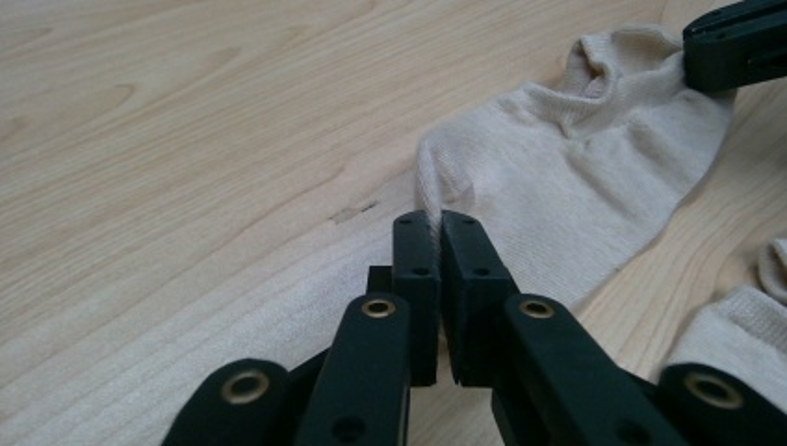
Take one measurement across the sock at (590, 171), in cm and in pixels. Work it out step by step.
True size ≈ 8.1 cm
Opposite edges: (520, 89), (649, 240)
Size in pixels = √((649 - 520)² + (240 - 89)²) = 199 px
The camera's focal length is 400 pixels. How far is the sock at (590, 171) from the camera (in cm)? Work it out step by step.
Distance = focal length · true size / size in pixels = 400 · 8.1 / 199 = 16.3 cm
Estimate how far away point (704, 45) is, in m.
0.156
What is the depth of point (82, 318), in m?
0.121
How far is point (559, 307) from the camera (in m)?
0.073
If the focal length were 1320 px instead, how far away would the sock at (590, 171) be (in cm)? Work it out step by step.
Distance = focal length · true size / size in pixels = 1320 · 8.1 / 199 = 53.7 cm
